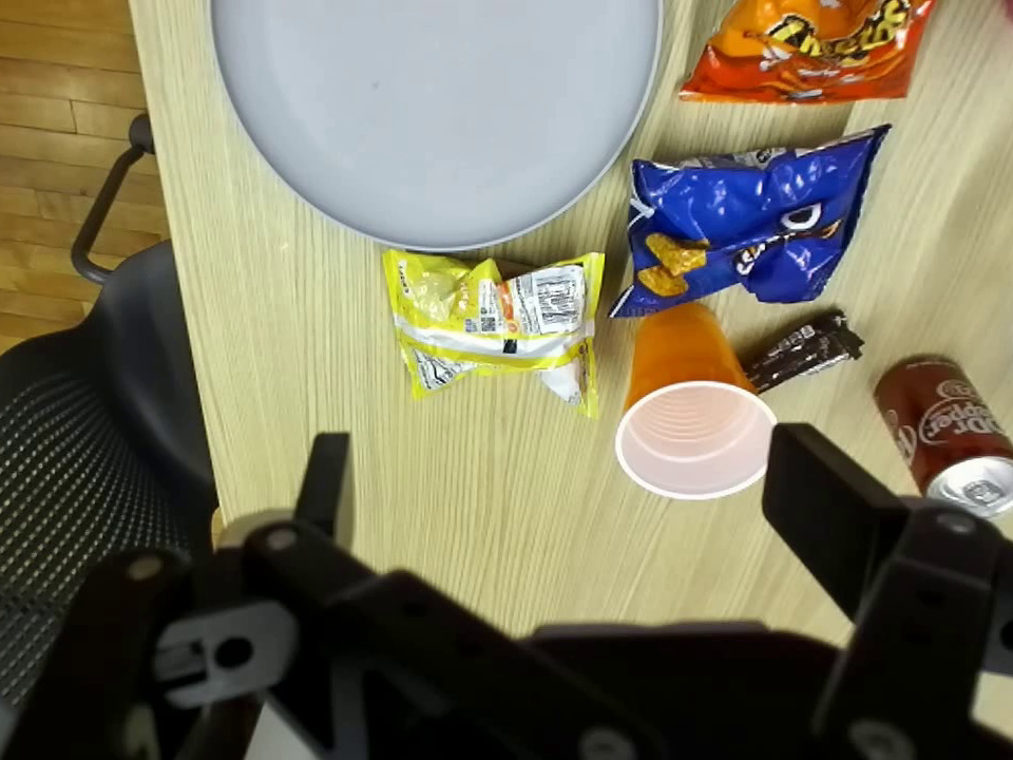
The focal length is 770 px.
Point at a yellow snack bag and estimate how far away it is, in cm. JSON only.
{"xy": [498, 321], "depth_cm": 51.1}
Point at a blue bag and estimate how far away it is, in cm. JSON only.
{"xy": [751, 223], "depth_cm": 44.9}
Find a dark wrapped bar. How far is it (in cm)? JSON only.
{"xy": [804, 348], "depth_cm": 52.2}
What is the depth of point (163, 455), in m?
1.147
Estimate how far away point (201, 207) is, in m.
0.563
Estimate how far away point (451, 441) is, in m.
0.642
